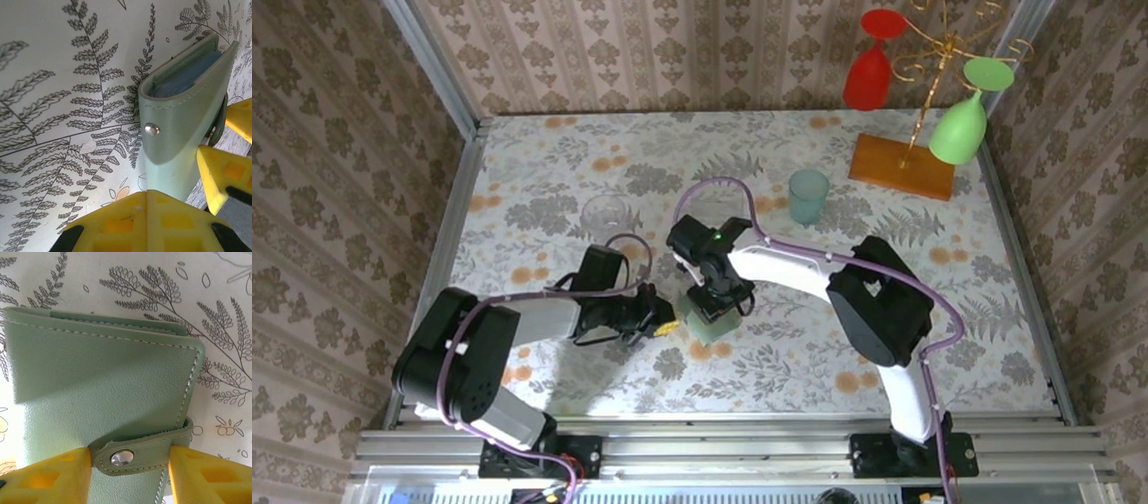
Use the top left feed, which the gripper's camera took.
Query: What depth would a depth sensor at the camera report for the card holder at [183, 125] (millimetres)? Return JSON.
Result: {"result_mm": 90}
Query: Is pixel [242, 17] at a shallower depth than pixel [175, 76]? Return JSON.
Result: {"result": false}
Query: From pixel [125, 63], how far is the card holder at [183, 125] (millimetres)? Return JSON.
Result: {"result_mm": 38}
Query: What's the camera depth reading for pixel [125, 63] (millimetres)? Return JSON.
Result: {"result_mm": 77}
Query: In this image, is pixel [40, 230] over 40 mm away from the camera? Return JSON.
Result: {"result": true}
Query: Camera-to-pixel [112, 138] range (millimetres)? Return JSON.
Result: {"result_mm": 89}
